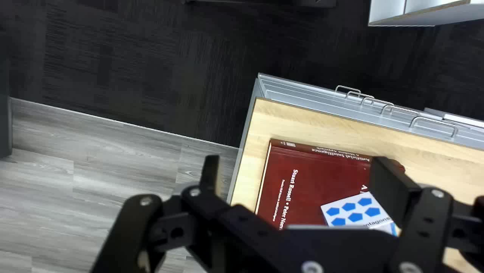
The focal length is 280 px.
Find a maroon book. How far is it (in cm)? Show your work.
Location: (315, 175)
Edges: (262, 181), (349, 196)
Size in the image = sqrt((349 - 262)**2 + (196 - 181)**2) = 88 px
Real size ~ 16.1 cm
Distance from the camera = focal length * real size / size in the image = 280 * 16.1 / 88 = 51.2 cm
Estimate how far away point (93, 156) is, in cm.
147.7
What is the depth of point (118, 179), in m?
1.510
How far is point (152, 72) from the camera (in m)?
1.338
